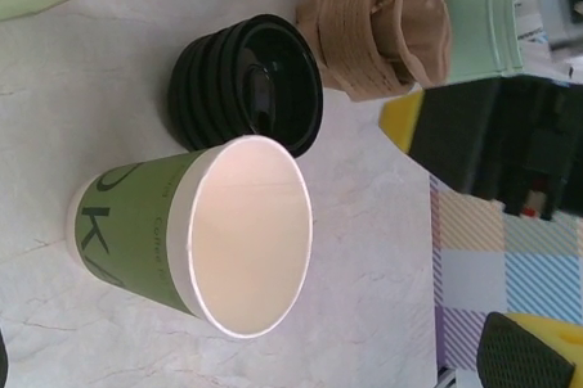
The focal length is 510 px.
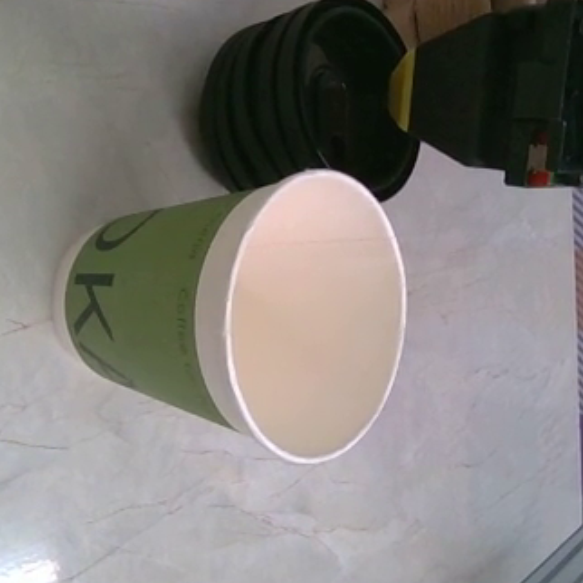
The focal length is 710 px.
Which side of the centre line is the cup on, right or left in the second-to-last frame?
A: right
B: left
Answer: B
